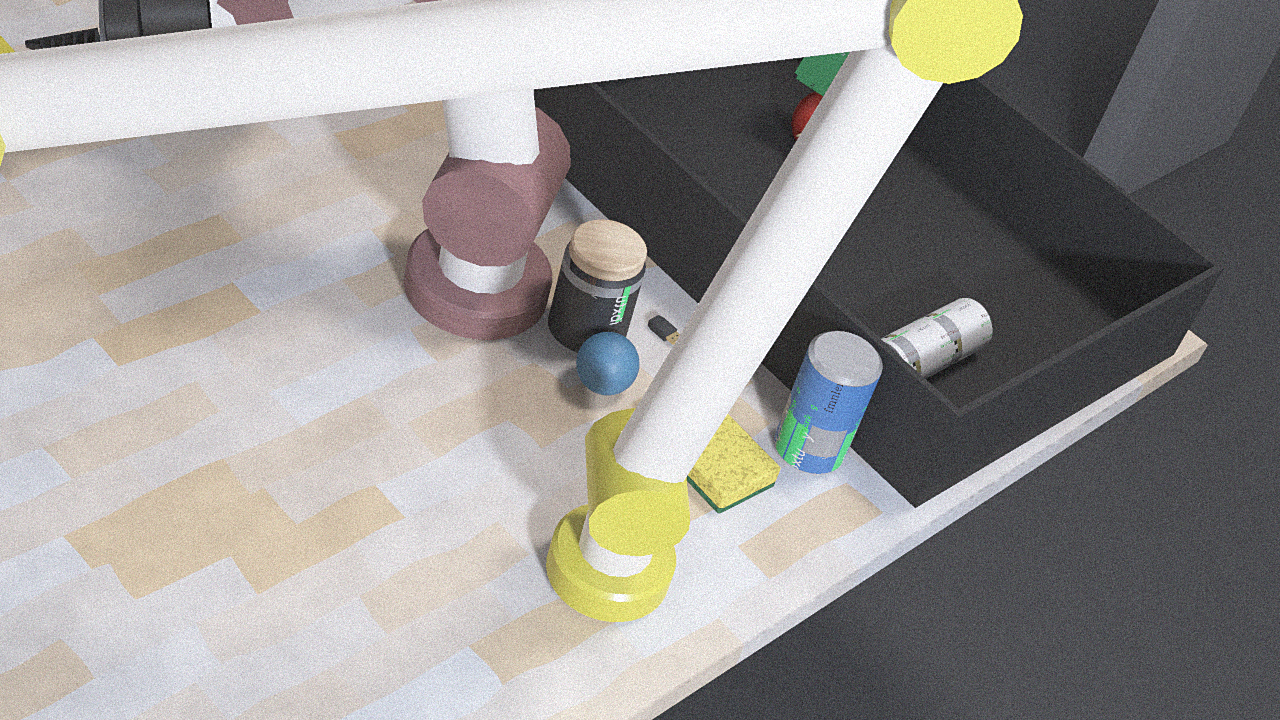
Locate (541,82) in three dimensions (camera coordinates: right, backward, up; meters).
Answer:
(-0.060, -1.143, 0.170)

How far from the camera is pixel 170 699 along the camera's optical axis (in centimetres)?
136.1

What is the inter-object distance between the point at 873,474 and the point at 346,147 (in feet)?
2.010

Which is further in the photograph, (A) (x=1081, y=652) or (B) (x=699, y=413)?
(A) (x=1081, y=652)

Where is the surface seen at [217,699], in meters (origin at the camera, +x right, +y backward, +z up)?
(-0.310, -1.369, -0.249)

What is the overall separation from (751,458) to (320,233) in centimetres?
46.2

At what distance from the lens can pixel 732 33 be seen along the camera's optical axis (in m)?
1.123

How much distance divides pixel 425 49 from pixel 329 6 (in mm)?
504

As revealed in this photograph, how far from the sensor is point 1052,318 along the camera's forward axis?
1885 mm

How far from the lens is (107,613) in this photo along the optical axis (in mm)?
1401

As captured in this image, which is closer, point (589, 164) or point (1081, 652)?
point (589, 164)

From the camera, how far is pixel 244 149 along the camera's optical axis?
1809 millimetres

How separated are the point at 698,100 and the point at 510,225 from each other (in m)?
0.484

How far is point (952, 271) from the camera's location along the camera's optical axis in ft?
6.248

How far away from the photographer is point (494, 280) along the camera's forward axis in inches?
66.02

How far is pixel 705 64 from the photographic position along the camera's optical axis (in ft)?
3.749

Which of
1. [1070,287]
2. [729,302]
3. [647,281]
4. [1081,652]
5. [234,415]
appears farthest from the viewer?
[1081,652]
